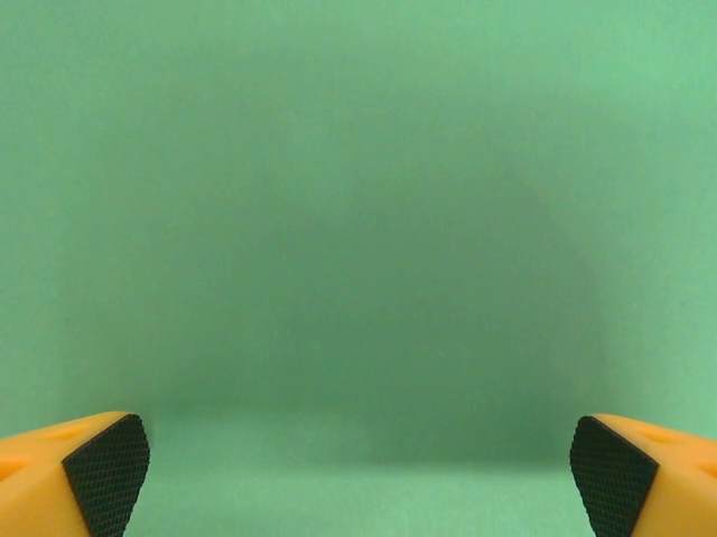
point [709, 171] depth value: 0.094 m
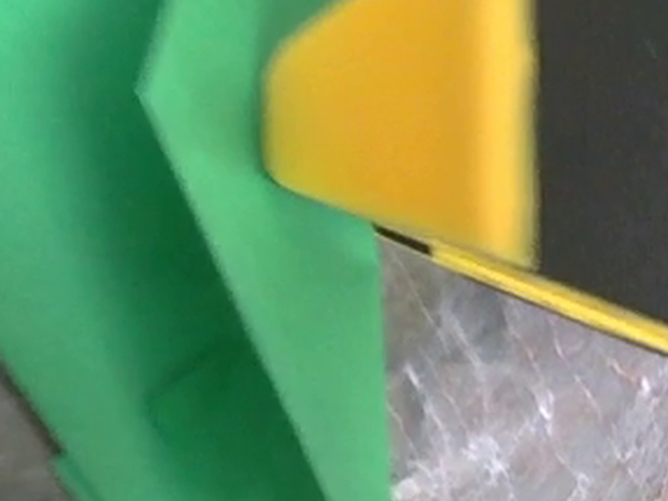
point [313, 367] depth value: 0.109 m
